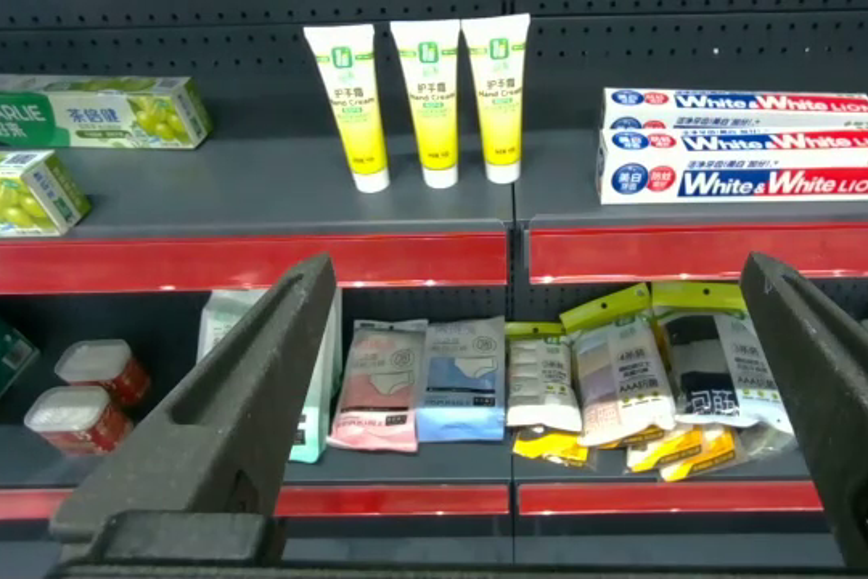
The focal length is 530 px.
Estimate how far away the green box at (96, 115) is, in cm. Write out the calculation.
Real span ≈ 6.1 cm
Edges: (96, 77), (96, 146)
Span in the image = 146 − 77 = 69 px
Distance = focal length × real span / span in the image = 530 × 6.1 / 69 = 46.9 cm
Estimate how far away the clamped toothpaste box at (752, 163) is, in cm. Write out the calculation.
Real span ≈ 5.0 cm
Edges: (752, 128), (753, 199)
Span in the image = √((753 − 752)² + (199 − 128)²) = 71 px
Distance = focal length × real span / span in the image = 530 × 5.0 / 71 = 37.3 cm
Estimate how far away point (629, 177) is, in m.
0.38
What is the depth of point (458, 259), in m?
0.39
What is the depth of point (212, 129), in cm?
50.9
